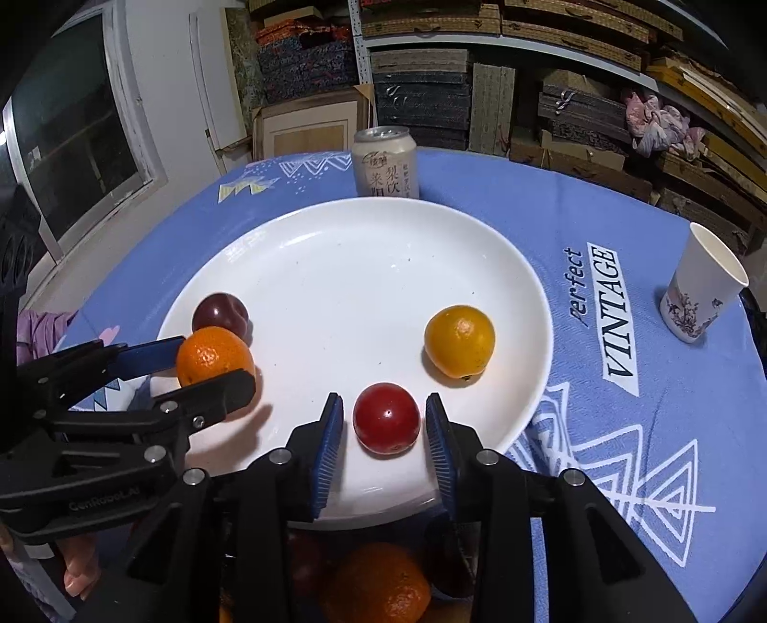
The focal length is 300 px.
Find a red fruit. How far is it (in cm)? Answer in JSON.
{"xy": [386, 424], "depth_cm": 11.5}
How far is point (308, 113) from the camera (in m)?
1.005
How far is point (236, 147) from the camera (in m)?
1.147
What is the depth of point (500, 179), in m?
0.327
